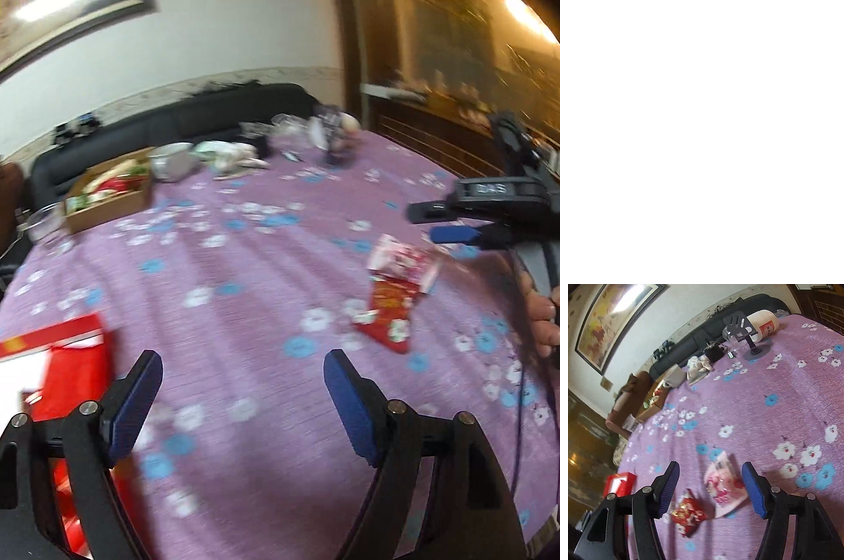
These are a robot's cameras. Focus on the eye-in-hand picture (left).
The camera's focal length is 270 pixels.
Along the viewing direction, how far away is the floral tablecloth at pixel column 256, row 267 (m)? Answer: Its depth is about 0.279 m.
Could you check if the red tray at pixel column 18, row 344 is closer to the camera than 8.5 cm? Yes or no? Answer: No
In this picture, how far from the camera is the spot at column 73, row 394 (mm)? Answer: Approximately 136 mm.
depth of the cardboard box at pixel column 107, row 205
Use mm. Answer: Maybe 367 mm.
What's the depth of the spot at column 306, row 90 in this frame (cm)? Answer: It's 150.3 cm away.
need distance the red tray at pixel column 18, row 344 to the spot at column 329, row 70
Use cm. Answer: The distance is about 212.7 cm.
